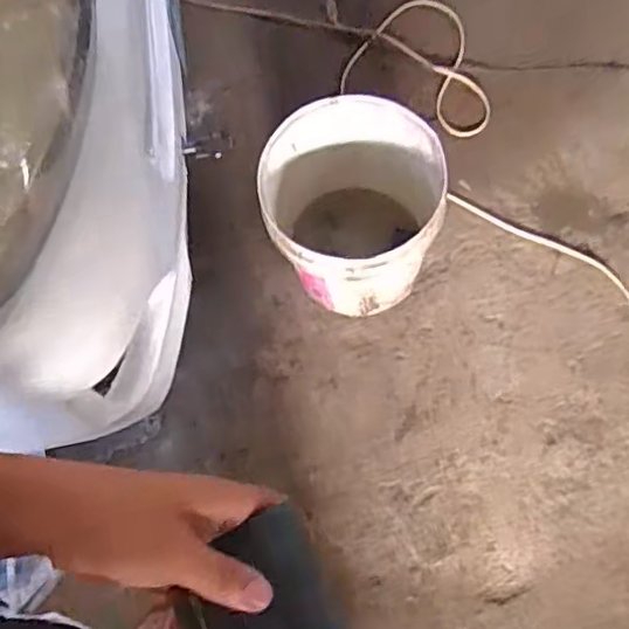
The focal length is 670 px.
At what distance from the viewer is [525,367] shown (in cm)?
123.6

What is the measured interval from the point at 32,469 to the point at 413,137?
2.910 feet

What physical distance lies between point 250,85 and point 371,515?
0.906 metres

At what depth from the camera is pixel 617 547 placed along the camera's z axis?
1.127 meters

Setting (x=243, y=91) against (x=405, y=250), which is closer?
(x=405, y=250)

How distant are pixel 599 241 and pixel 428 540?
2.119 ft

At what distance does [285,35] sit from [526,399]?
952 mm

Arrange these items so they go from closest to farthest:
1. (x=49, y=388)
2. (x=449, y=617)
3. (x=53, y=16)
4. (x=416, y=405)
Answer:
(x=53, y=16), (x=49, y=388), (x=449, y=617), (x=416, y=405)

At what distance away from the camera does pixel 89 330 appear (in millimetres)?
713

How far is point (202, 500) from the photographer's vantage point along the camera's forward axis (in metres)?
0.354

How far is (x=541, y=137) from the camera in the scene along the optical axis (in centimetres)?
139.7

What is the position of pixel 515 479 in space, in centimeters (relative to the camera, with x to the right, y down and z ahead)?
(34.9, 28.8, 117.3)

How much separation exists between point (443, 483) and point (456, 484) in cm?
2.2

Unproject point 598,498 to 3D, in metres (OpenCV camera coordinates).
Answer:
(0.486, 0.315, 1.154)

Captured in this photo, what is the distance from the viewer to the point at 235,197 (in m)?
1.402

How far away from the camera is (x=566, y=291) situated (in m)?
1.274

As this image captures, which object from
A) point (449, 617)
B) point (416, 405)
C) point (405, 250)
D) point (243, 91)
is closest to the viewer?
point (405, 250)

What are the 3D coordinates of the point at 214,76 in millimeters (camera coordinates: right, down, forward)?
(-226, -537, 1522)

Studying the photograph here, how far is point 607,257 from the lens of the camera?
4.192ft

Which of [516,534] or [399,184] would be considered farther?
[399,184]

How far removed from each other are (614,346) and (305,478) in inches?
24.14

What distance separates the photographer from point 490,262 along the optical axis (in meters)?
1.305

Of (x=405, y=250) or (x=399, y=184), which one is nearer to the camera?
(x=405, y=250)
